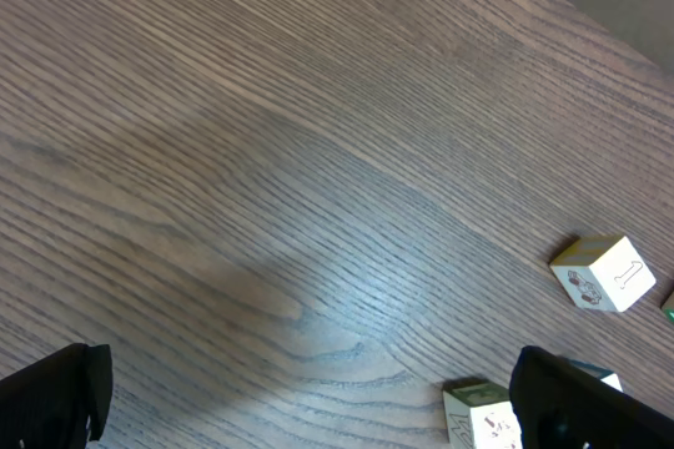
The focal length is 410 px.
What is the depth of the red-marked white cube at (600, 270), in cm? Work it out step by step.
Actual size ≈ 4.6 cm
Edge pixels: (578, 238), (627, 307)
Size in pixels = √((627 - 578)² + (307 - 238)²) = 85 px
Depth = focal length × actual size / size in pixels = 410 × 4.6 / 85 = 22.2 cm
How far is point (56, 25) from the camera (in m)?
0.215
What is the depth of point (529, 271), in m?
0.240
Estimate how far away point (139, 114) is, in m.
0.217
